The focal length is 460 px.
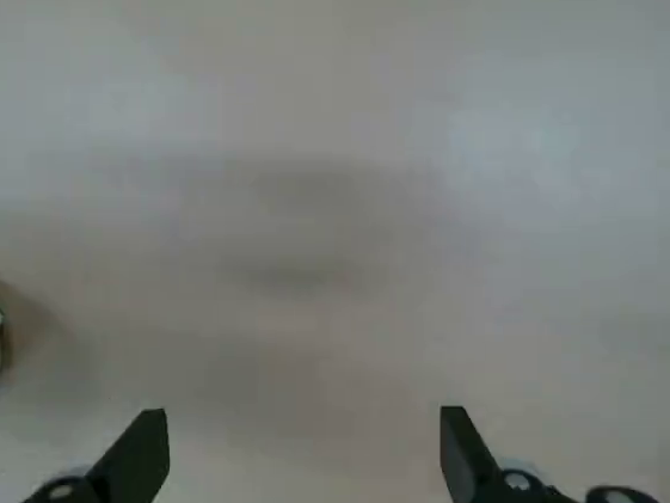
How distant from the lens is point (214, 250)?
1.520 ft

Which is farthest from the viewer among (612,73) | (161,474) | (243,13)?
(243,13)

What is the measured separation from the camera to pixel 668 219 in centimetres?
38.1

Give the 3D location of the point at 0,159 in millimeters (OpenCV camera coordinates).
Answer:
(-358, -98, 489)

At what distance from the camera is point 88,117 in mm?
462

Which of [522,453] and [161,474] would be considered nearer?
[161,474]

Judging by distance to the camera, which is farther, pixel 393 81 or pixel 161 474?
pixel 393 81

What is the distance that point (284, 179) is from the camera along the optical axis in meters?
0.436

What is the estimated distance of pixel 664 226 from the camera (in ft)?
1.254

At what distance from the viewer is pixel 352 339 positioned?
17.84 inches

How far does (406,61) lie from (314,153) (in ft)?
0.371

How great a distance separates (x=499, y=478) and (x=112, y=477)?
8.7 centimetres

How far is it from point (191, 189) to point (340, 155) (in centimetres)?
15.3

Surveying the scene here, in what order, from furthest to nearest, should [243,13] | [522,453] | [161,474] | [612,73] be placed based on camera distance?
[522,453]
[243,13]
[612,73]
[161,474]

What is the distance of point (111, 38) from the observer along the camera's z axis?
442 mm

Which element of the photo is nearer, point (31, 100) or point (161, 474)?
point (161, 474)

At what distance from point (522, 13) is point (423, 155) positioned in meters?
0.137

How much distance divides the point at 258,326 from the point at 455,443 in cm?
36.8

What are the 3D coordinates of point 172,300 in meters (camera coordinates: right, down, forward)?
(-0.170, 0.051, 0.483)

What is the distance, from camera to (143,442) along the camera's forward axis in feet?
0.398

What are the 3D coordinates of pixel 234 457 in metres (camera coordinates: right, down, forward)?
(-0.110, 0.225, 0.504)

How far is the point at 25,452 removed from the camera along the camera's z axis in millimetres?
560

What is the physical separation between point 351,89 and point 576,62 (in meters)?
0.185
